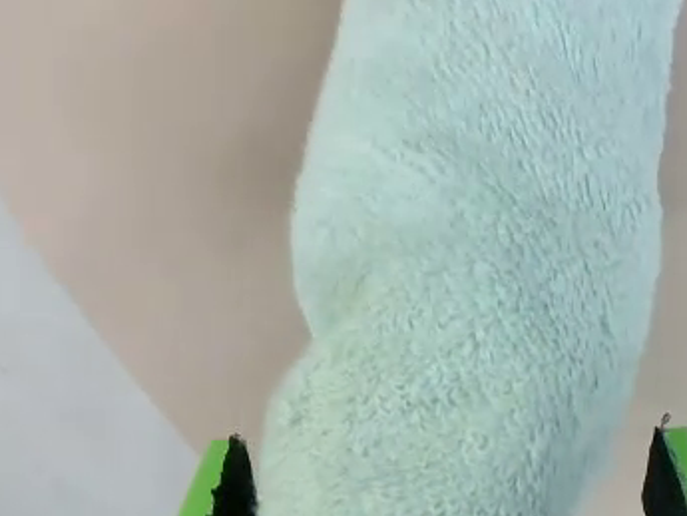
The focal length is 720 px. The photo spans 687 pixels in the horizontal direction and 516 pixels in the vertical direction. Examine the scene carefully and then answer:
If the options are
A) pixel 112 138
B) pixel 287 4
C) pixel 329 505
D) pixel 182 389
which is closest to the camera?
pixel 329 505

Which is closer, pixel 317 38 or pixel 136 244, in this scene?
pixel 317 38

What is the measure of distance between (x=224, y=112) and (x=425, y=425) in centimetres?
18.0

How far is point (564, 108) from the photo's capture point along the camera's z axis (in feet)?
0.45

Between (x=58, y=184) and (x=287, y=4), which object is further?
(x=58, y=184)

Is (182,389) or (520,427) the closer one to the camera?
(520,427)

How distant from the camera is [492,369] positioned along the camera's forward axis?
0.370 feet

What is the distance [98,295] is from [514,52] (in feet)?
0.76

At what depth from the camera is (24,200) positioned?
0.30 m

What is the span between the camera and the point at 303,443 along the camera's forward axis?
11.0 centimetres

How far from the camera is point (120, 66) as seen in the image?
0.856 ft

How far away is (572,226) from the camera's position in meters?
0.13

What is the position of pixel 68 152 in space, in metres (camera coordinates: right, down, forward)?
(-0.115, -0.043, 0.284)

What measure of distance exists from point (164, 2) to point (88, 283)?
0.13 meters

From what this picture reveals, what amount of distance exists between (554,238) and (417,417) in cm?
4.5

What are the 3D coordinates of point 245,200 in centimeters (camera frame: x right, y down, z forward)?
(-3.7, -2.2, 27.2)

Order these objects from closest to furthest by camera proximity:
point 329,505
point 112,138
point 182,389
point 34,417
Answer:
1. point 329,505
2. point 112,138
3. point 182,389
4. point 34,417

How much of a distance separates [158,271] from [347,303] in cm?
18.5

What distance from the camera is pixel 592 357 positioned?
123 mm

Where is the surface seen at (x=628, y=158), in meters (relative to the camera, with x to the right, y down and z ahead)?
(0.059, -0.021, 0.141)

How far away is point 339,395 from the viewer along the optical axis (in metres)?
0.11

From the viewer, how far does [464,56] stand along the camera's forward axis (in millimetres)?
140
